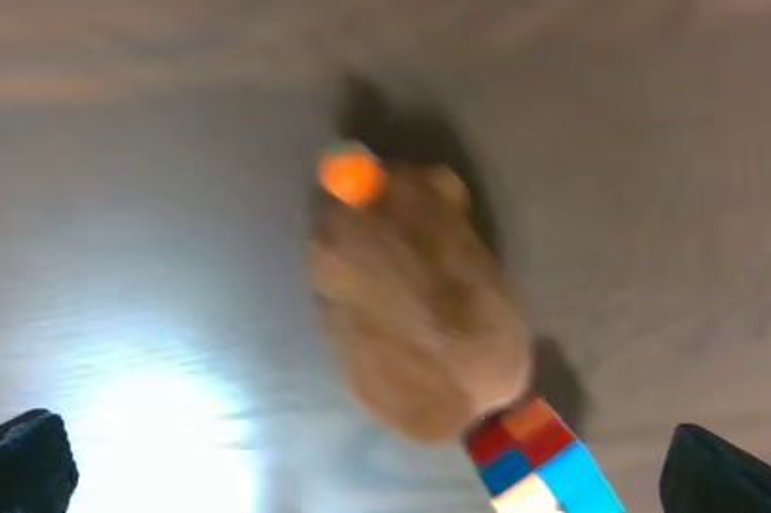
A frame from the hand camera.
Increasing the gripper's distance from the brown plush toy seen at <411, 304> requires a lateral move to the left.
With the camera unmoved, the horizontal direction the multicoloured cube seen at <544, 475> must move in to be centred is left.
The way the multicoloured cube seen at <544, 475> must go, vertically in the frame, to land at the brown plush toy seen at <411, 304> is up.
